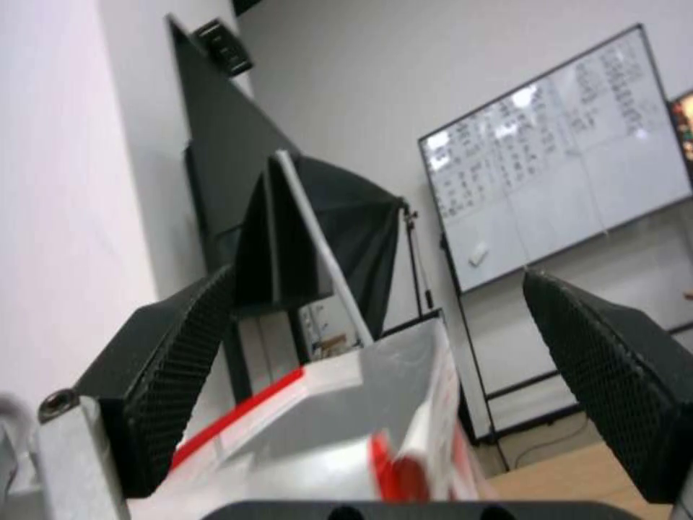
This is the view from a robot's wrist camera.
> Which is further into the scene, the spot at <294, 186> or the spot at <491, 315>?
The spot at <491, 315>
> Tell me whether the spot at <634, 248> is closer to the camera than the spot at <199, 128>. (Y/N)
N
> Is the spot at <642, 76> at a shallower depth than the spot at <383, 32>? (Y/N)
Y
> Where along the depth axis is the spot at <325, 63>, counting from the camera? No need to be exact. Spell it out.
Two hundred eighty-four centimetres
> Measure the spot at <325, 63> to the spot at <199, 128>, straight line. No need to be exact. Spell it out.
Two hundred twenty centimetres
